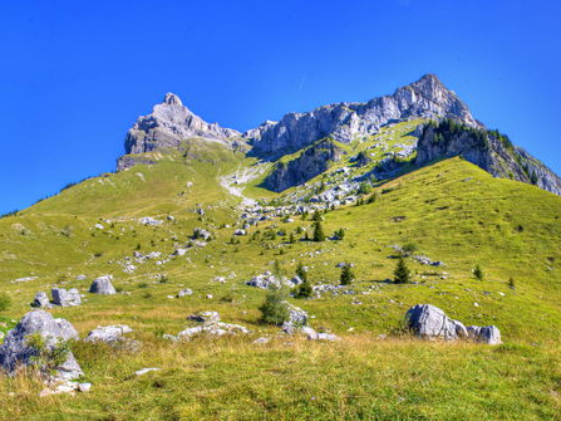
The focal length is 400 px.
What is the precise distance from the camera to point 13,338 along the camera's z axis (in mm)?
16118

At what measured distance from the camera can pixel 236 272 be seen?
225ft

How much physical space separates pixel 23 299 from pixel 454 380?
56535 mm

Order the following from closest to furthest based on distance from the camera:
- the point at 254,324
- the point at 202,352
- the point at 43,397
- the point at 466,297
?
the point at 43,397 < the point at 202,352 < the point at 254,324 < the point at 466,297

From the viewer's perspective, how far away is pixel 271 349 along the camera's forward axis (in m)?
17.4

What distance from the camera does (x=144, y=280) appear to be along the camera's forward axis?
68.0m

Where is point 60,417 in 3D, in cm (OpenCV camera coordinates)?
(-560, 537, 1073)

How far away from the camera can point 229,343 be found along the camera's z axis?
1972 centimetres

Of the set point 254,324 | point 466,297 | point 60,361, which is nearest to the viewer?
point 60,361

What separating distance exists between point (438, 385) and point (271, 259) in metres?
66.8

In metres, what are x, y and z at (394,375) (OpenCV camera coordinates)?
(3.77, 5.38, 12.88)

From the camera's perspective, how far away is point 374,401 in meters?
10.5

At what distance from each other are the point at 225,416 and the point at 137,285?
185 feet

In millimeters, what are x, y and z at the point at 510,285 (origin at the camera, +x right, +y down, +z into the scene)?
(34190, 11312, 57631)

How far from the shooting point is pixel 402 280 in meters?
54.1

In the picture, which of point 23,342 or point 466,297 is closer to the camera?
point 23,342

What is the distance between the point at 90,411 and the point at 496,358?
1418 cm

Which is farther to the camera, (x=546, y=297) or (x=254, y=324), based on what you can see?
(x=546, y=297)

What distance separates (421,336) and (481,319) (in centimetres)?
1709

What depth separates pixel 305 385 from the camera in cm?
1189

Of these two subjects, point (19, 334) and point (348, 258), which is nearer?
point (19, 334)

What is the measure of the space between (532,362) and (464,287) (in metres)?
41.3

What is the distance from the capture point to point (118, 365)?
51.7 feet
